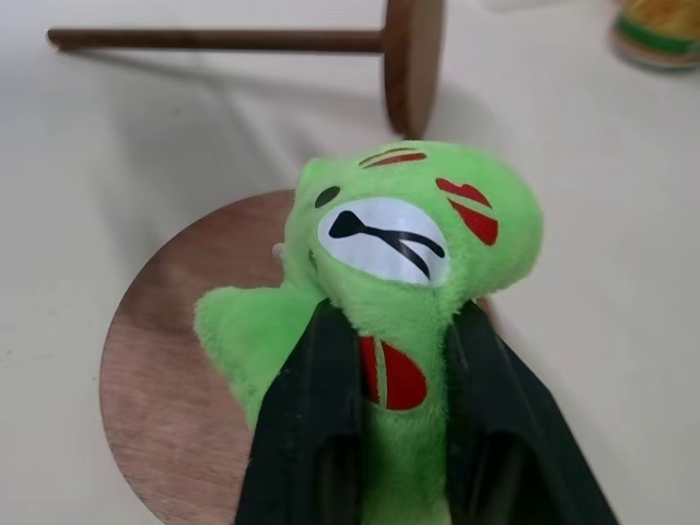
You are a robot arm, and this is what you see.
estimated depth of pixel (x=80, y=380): 157 mm
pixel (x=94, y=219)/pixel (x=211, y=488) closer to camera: pixel (x=211, y=488)
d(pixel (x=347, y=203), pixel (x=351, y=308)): 24 mm
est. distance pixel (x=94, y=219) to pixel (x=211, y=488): 139 mm
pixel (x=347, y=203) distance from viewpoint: 87 mm
